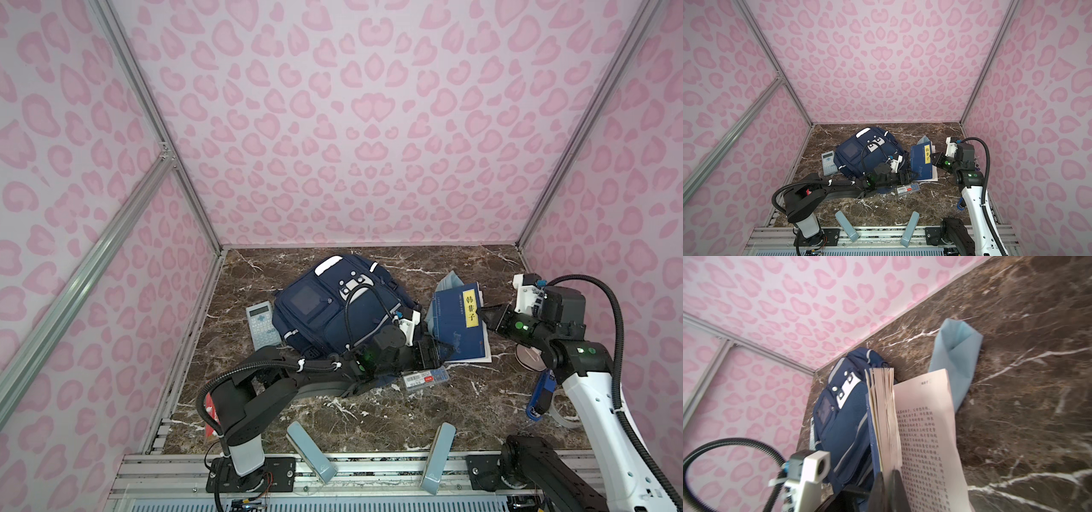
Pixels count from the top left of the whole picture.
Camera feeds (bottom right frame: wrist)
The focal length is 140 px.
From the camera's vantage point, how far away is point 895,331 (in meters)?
0.52

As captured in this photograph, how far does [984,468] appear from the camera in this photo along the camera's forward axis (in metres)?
0.25

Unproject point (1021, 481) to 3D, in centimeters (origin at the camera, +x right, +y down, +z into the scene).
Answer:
(20.4, 13.7, 21.6)

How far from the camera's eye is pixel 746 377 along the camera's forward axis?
706 millimetres

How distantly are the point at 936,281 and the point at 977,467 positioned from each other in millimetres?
495

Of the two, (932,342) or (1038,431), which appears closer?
(1038,431)

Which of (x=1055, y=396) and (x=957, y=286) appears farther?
(x=957, y=286)

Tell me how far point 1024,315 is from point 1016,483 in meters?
0.29

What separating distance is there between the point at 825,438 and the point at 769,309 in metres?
0.53

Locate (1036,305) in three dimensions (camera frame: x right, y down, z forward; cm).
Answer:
(28.8, -14.2, 27.4)

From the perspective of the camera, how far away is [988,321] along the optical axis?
32.0 cm

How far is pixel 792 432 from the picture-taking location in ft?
2.63

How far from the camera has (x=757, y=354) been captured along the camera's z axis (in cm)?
75.6

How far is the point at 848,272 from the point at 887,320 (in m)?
0.20

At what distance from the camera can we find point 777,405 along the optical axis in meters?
0.78

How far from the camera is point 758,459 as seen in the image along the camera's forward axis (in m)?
0.67

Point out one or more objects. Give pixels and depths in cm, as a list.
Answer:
- light-blue pouch (957,355): 30.5 cm

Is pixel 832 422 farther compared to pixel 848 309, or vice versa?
pixel 848 309
